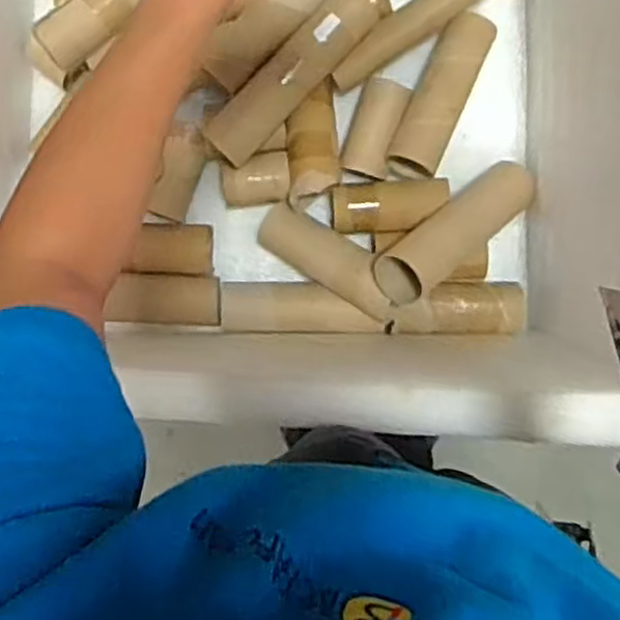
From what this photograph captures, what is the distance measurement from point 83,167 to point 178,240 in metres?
0.78

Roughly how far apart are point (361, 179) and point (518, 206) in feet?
0.80

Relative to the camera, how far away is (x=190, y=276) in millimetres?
1183

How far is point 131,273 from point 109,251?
0.76 meters

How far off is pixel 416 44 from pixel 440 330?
0.47 metres

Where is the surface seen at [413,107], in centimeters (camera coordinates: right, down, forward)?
(16.1, -31.9, 115.9)

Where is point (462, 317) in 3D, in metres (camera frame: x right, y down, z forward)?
(0.237, 0.009, 1.194)

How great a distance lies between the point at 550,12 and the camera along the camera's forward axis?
3.607 ft

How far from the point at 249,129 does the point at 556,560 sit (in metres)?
0.88

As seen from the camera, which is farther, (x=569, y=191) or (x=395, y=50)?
(x=395, y=50)

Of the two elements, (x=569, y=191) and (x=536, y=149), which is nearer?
(x=569, y=191)

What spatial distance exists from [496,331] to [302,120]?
1.465ft

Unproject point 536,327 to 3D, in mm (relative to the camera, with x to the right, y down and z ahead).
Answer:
(358, 23, 1223)

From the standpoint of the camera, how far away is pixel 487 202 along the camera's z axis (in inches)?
43.72

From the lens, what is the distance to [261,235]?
1195 millimetres

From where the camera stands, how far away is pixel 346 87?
3.949 feet

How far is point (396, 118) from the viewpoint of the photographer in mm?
1176

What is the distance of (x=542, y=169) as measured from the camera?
46.53 inches

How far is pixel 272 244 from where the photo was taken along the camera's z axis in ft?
3.91

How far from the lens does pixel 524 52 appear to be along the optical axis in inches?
48.17
